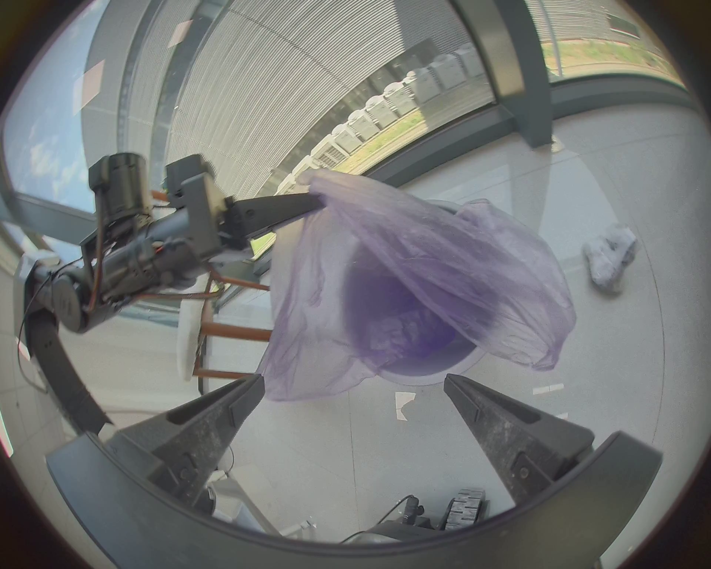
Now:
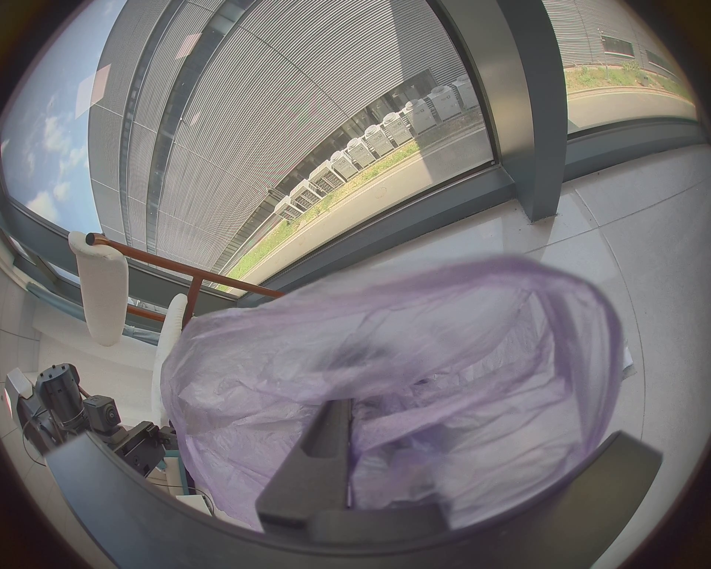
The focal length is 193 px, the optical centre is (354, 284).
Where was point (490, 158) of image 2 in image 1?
[491, 100]
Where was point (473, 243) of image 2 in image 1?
[481, 167]
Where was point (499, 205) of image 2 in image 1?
[501, 136]
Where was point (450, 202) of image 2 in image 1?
[458, 134]
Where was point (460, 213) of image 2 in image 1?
[468, 144]
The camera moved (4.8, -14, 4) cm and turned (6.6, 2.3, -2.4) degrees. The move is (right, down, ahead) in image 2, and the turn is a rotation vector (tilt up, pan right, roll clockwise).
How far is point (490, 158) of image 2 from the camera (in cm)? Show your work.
Match in image 1: (491, 100)
Lens distortion: too large to triangulate
Estimated depth ~ 33.1 cm
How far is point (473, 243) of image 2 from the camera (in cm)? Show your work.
Match in image 1: (481, 167)
Lens distortion: too large to triangulate
Estimated depth ~ 38.2 cm
